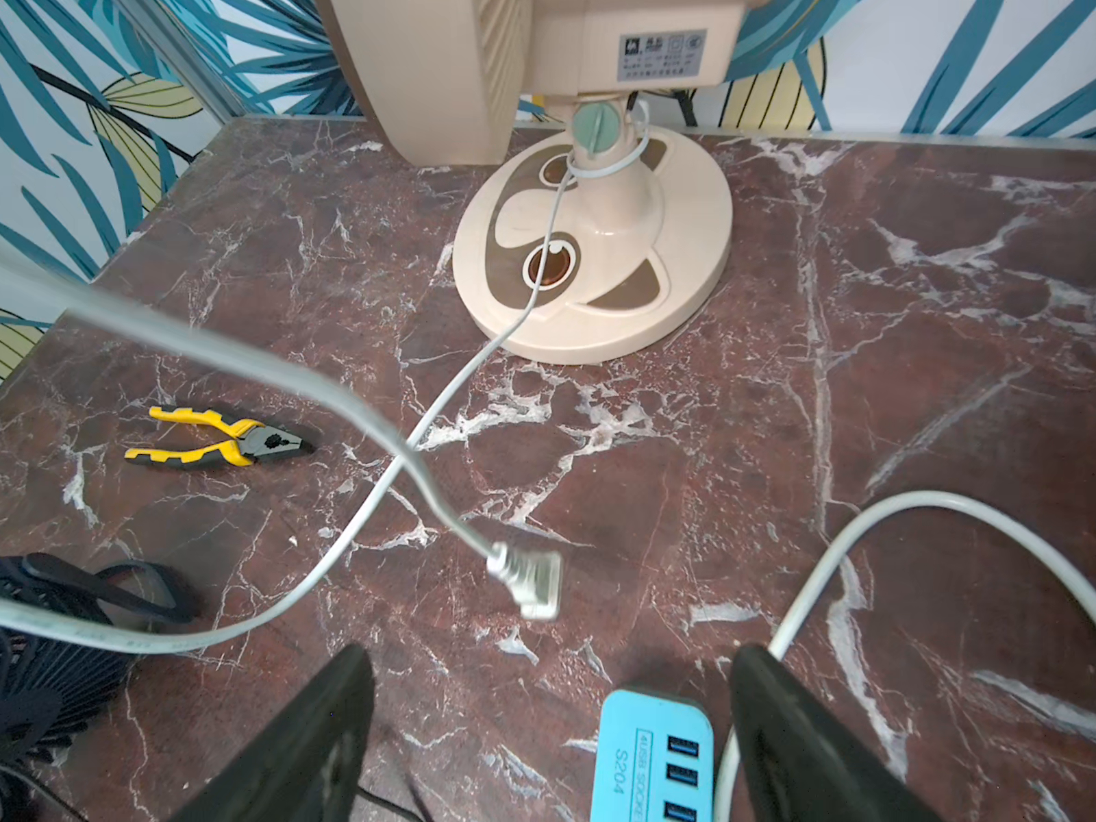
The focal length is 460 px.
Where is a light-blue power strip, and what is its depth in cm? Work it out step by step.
Location: (653, 780)
Opposite edges: (596, 755), (713, 755)
Size in pixels = 713 - 596 = 117 px
Actual size: about 4.9 cm
Distance from the camera = focal length * actual size / size in pixels = 460 * 4.9 / 117 = 19.3 cm
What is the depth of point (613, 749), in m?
0.204
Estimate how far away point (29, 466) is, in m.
0.435
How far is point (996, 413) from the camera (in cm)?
24.9
